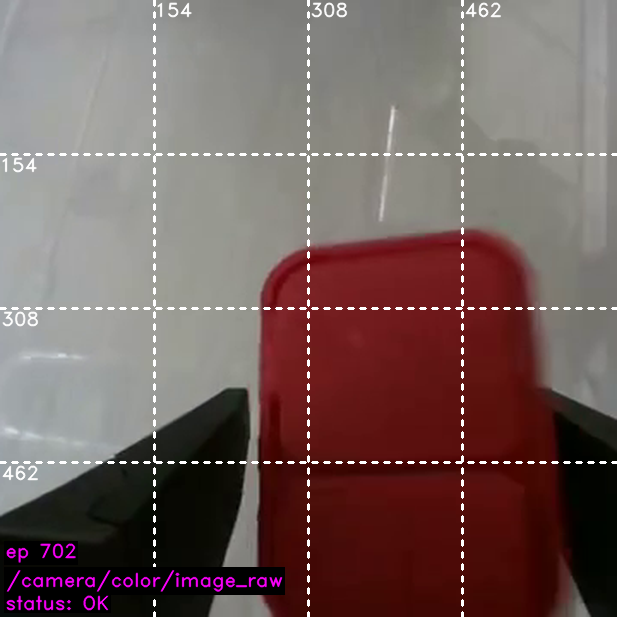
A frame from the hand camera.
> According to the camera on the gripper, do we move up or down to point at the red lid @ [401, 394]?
up
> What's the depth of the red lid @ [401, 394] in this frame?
about 83 mm
